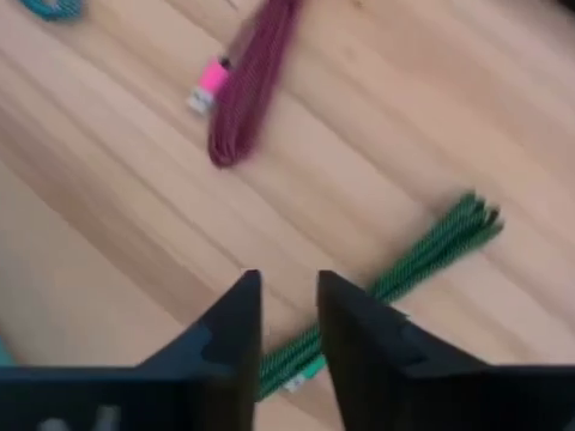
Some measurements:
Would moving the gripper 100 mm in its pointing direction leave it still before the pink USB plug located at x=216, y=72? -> yes
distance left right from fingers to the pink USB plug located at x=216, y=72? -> left by 3.4 cm
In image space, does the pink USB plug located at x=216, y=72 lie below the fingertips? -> no
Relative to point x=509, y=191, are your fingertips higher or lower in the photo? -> lower
